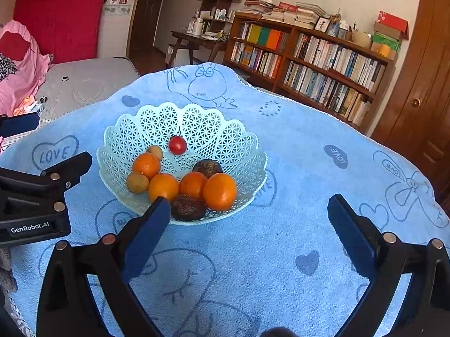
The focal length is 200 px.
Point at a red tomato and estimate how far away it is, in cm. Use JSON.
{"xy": [177, 142], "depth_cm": 27.8}
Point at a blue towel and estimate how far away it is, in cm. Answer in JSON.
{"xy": [266, 266], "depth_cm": 18.2}
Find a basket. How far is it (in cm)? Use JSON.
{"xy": [219, 139], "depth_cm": 31.5}
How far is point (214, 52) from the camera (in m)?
1.991
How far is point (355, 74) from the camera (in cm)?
117.7
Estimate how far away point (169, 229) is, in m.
0.187
